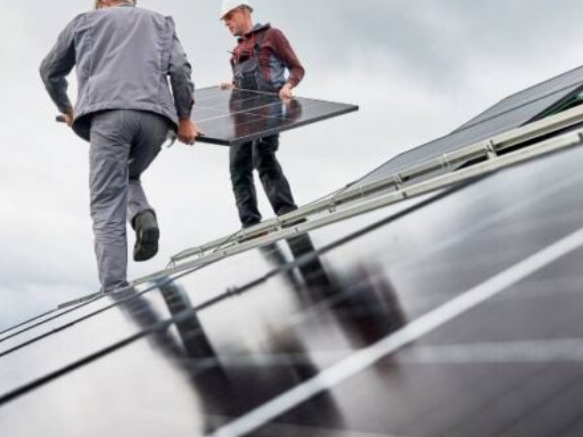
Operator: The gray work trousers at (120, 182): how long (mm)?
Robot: 965 millimetres
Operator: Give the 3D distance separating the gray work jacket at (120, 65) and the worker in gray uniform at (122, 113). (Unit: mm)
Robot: 256 millimetres
